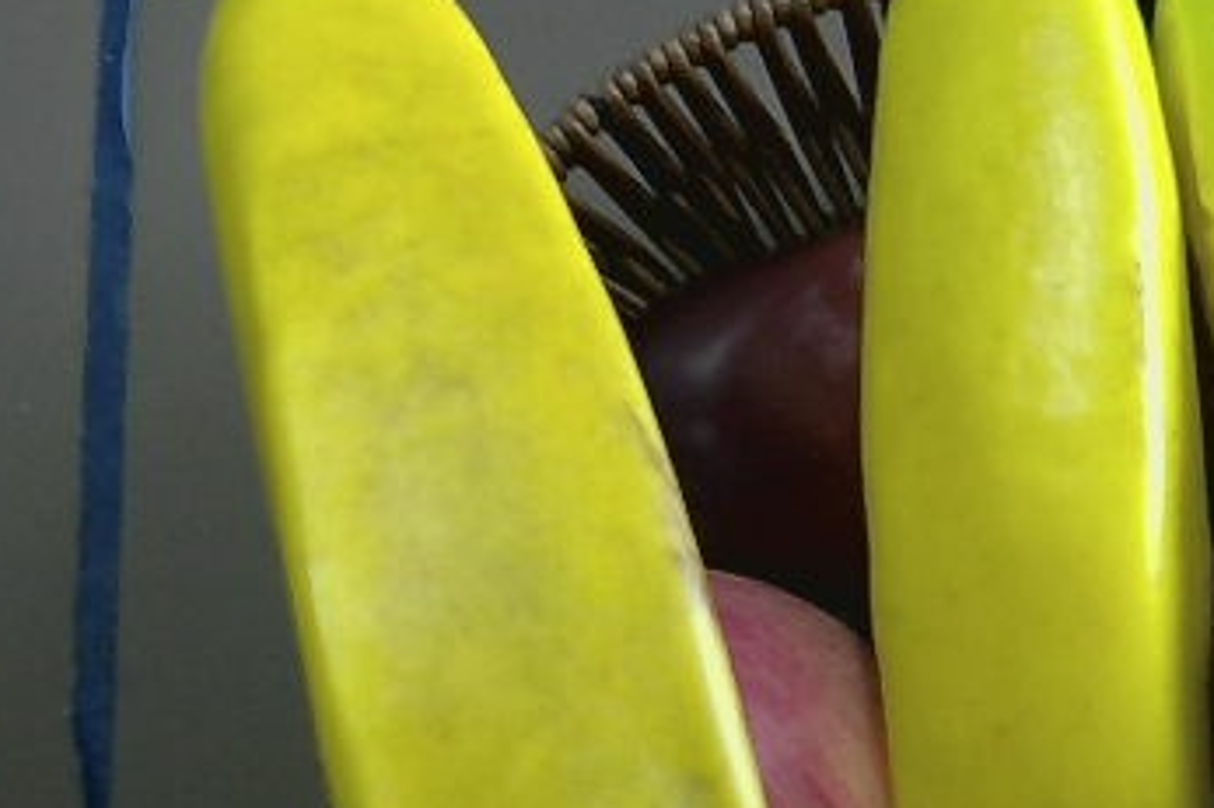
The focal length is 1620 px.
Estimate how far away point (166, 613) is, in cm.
33.2
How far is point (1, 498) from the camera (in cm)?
34.5
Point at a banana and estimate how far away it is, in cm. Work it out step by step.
Pixel: (1026, 341)
Opposite edges: (870, 519), (1202, 496)
Apparent size = √((1202 − 870)² + (519 − 496)²) = 333 px
True size ≈ 3.9 cm
Distance from the camera = focal length × true size ÷ apparent size = 1620 × 3.9 ÷ 333 = 19.0 cm
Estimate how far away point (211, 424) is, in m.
0.334
